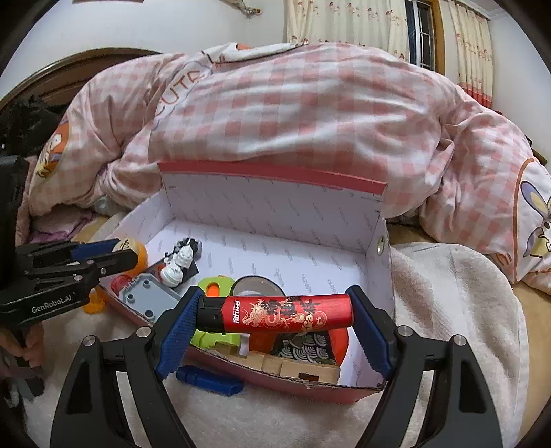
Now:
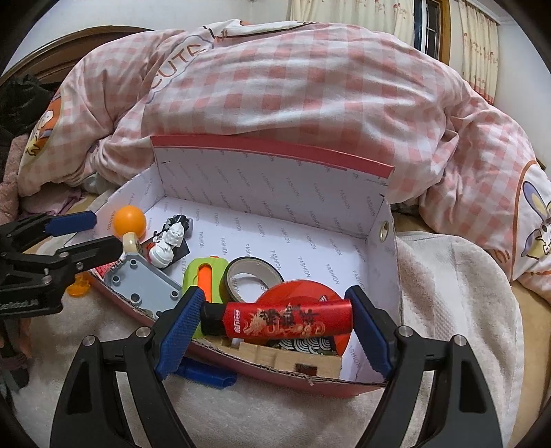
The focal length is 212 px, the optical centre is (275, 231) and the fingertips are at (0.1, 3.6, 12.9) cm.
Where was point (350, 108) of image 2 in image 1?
[342, 130]
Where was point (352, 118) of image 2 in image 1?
[344, 139]
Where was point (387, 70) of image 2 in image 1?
[377, 87]
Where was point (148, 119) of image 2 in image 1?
[154, 146]
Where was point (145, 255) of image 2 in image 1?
[157, 276]
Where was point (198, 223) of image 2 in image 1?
[206, 245]
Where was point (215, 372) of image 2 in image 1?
[223, 380]
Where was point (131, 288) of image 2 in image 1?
[144, 305]
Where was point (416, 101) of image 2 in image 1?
[407, 115]
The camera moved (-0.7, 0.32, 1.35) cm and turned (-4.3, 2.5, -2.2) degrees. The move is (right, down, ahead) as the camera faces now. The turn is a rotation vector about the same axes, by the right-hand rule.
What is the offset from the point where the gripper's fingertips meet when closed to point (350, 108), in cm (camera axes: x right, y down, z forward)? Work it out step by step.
In image 1: (342, 130)
Lens distortion: too large to triangulate
Depth ≈ 15.4 cm
Right of the camera ≈ 6.5 cm
Down from the camera ≈ -10.7 cm
From the fingertips = (right, down, depth) - fingertips = (6.5, -10.7, 15.4) - (0.1, 3.6, 12.9) = (6.4, -14.3, 2.5) cm
Between the fingers? no
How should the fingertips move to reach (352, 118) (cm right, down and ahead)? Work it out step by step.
In image 1: (344, 139)
Lens distortion: too large to triangulate
Depth ≈ 15.4 cm
Right of the camera ≈ 6.6 cm
Down from the camera ≈ -9.7 cm
From the fingertips = (right, down, depth) - fingertips = (6.6, -9.7, 15.4) - (0.1, 3.6, 12.9) = (6.5, -13.3, 2.5) cm
Between the fingers? no
